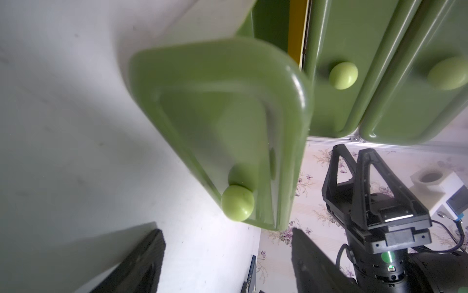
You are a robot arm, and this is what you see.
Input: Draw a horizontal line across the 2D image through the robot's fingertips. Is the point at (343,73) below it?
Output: No
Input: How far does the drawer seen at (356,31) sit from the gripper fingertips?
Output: 18.3 centimetres
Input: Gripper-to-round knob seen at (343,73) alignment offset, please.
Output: Right by 10.7 centimetres / up by 7.4 centimetres
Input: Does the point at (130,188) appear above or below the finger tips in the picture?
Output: Above
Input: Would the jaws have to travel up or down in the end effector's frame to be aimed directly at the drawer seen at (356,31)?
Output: Up
